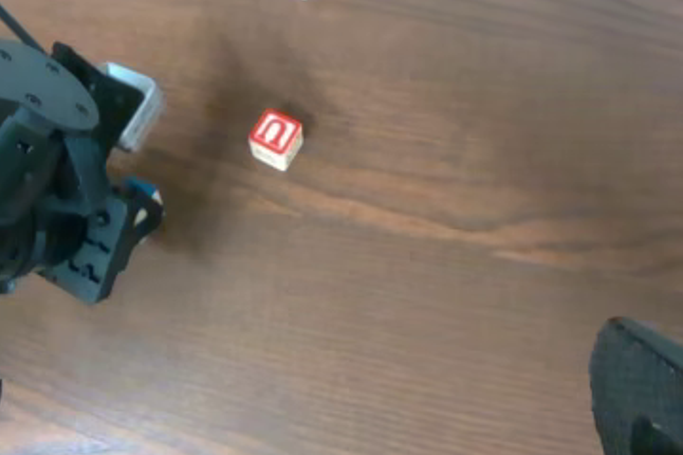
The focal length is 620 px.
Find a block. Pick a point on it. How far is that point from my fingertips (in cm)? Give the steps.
Where the fingertips would meet: pixel (281, 368), depth ≈ 9.5 cm
Block: pixel (277, 135), depth ≈ 45.7 cm
Forward = object depth − fingertip depth = 45.7 − 9.5 = 36.2 cm
Right of the fingertips ≈ -0.3 cm
Down from the fingertips ≈ -4.0 cm
Straight-line distance = √(forward² + right² + down²) = √(36.2² + (-0.3)² + (-4.0)²) = 36.4 cm
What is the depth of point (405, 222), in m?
0.45
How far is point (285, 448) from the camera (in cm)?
39.6
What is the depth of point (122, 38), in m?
0.54
